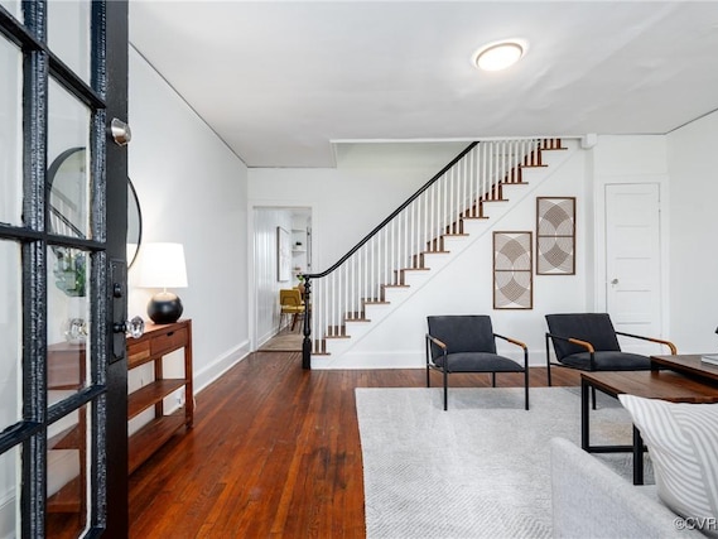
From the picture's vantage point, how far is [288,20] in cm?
228

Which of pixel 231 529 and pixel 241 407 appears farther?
pixel 241 407

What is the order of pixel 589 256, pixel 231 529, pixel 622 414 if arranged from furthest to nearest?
1. pixel 589 256
2. pixel 622 414
3. pixel 231 529

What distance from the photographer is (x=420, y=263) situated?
4793mm

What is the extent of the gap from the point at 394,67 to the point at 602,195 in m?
3.28

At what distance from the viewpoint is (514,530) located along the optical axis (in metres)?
1.69

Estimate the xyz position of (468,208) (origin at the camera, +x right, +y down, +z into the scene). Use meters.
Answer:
(1.47, -0.82, 4.97)

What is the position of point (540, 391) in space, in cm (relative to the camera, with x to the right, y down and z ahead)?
(177, 120, 363)

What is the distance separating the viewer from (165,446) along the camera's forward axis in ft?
8.15

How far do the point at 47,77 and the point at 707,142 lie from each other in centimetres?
549

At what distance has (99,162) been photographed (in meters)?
0.91

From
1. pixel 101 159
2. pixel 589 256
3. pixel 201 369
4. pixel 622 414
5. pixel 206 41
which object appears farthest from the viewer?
pixel 589 256

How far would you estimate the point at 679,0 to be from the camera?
88.6 inches

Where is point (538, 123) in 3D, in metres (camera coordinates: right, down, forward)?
(1.95, -1.60, 4.06)

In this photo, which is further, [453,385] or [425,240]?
[425,240]

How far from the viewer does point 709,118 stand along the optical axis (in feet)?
12.9

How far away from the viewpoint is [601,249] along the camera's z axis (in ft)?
14.9

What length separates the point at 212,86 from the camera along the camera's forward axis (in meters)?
3.05

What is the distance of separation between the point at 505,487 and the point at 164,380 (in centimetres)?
241

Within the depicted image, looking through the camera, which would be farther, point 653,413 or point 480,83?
point 480,83

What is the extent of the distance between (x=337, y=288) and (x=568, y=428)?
2869 mm

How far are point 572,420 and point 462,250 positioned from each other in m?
2.35

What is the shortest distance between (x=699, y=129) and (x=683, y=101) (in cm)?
68
